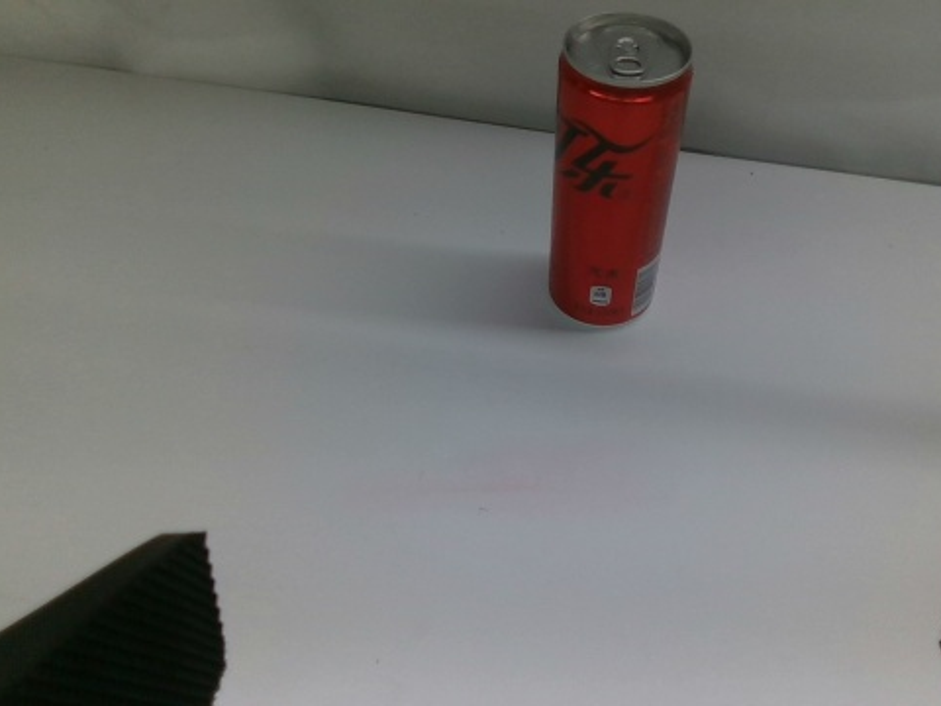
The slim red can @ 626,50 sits 29.9cm from the gripper's fingertips.
